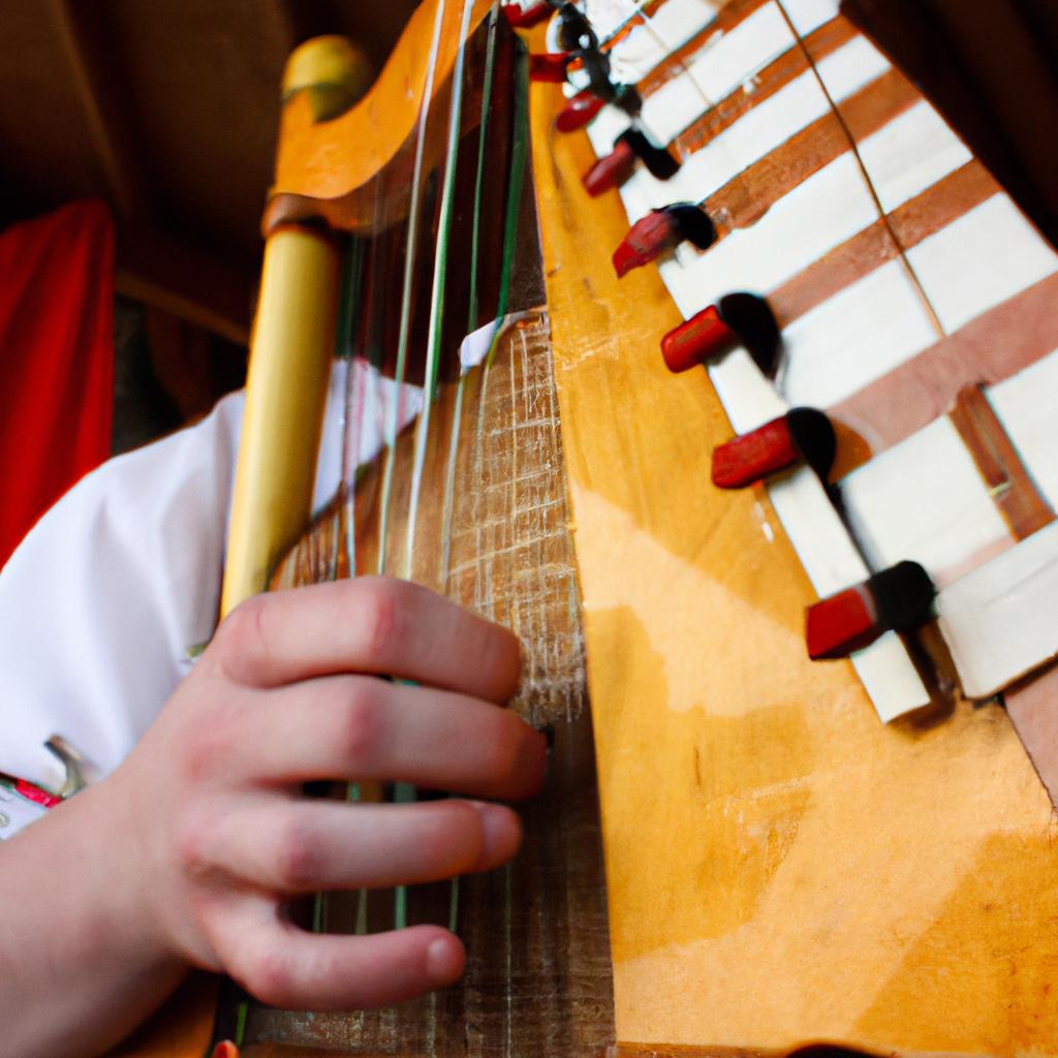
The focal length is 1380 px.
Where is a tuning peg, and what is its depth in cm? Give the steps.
Location: (870, 611)
Edges: (806, 642), (931, 581)
Apparent span = √((931 - 806)² + (642 - 581)²) = 139 px
Real span ≈ 3.2 cm
Distance from the camera = focal length · real span / apparent span = 1380 · 3.2 / 139 = 31.8 cm
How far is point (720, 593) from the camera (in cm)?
35.4
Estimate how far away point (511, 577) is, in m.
0.402
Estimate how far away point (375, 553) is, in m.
0.459
